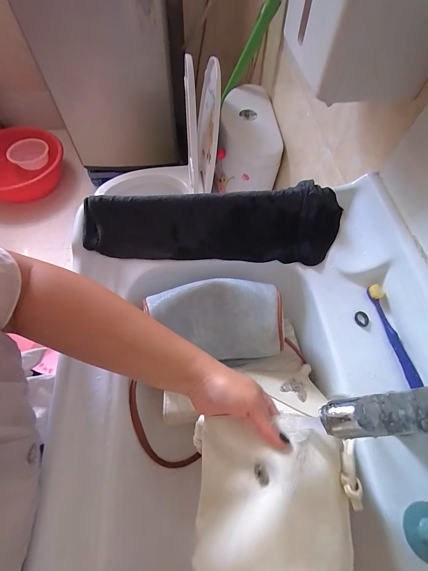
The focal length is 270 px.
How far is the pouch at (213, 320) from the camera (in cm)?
38.1
